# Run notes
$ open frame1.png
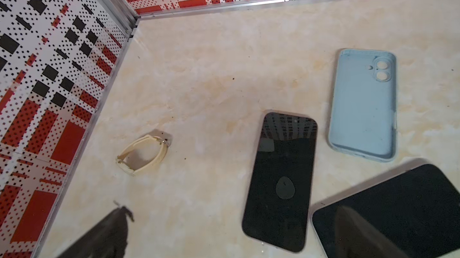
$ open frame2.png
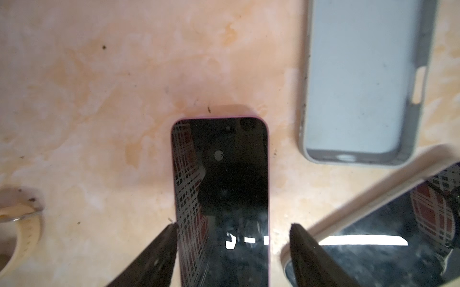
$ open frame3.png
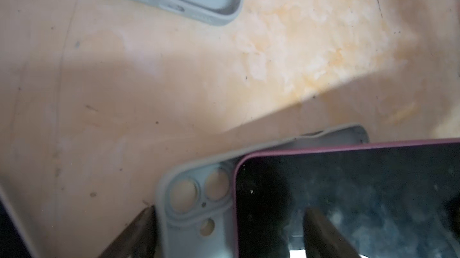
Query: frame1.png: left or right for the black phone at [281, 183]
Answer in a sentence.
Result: To reach the black phone at [281, 183], the hand has to go right.
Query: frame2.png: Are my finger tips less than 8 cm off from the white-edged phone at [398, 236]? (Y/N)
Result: N
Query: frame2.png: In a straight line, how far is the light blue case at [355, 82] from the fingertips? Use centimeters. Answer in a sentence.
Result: From the fingertips, the distance to the light blue case at [355, 82] comes to 12.6 cm.
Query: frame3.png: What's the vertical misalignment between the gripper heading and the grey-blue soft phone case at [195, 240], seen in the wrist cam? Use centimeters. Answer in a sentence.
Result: In gripper coordinates, the vertical delta from the gripper's pointing axis to the grey-blue soft phone case at [195, 240] is 1.7 cm down.
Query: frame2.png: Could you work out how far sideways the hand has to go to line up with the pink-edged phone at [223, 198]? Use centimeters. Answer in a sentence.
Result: Centering the tool tip on the pink-edged phone at [223, 198] calls for a sideways translation of 0.6 cm left.
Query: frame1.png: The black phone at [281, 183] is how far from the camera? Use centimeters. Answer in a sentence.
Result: Relative to the camera, the black phone at [281, 183] sits at a depth of 26.7 cm.
